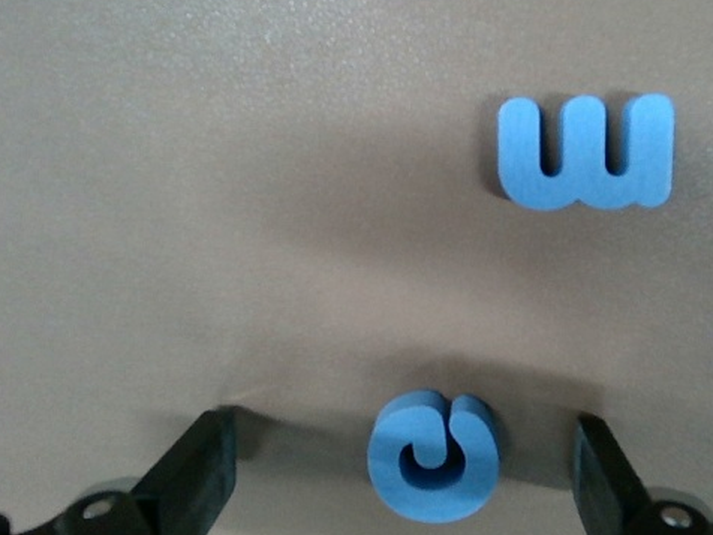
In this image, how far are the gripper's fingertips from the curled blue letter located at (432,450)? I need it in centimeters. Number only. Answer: 2.8
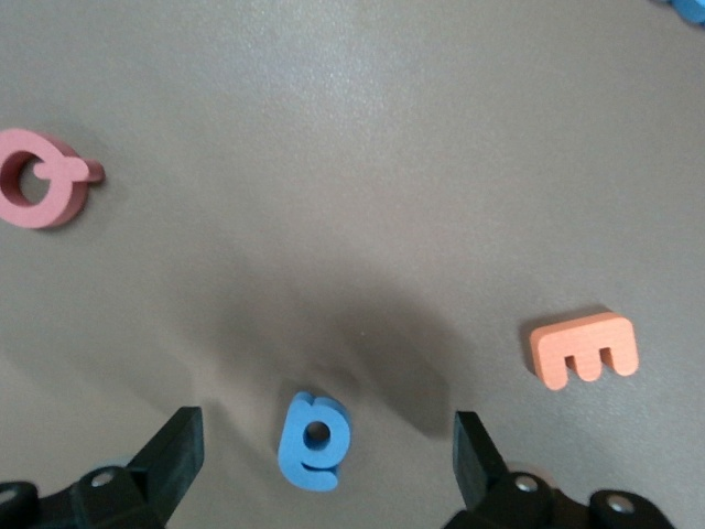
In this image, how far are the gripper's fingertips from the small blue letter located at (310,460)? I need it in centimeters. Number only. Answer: 1.5
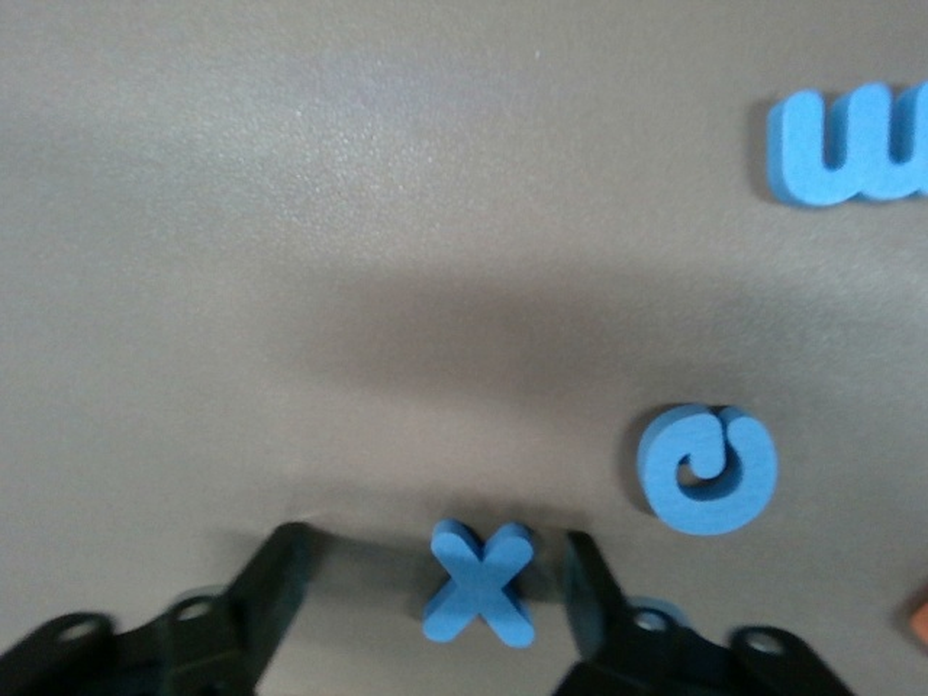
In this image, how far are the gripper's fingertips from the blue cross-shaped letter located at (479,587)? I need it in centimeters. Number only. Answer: 2.4
